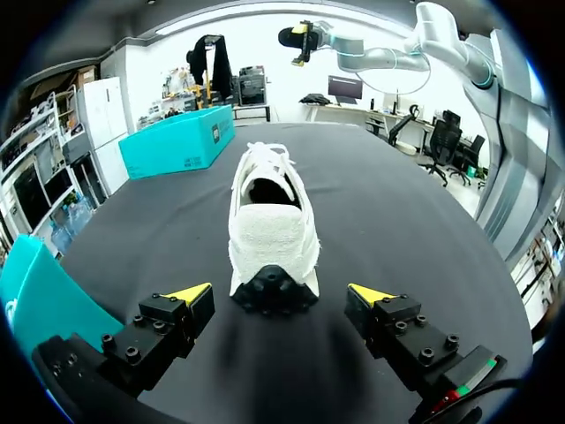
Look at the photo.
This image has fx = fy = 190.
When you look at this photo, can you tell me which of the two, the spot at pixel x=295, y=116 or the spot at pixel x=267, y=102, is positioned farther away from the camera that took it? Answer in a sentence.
That's the spot at pixel x=295, y=116.
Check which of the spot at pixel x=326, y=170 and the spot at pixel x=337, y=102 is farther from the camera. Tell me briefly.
The spot at pixel x=337, y=102.
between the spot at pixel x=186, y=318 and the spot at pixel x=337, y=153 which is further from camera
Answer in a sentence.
The spot at pixel x=337, y=153 is further away.
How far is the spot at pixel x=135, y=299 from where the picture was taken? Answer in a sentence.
I'd estimate 16.4 cm.
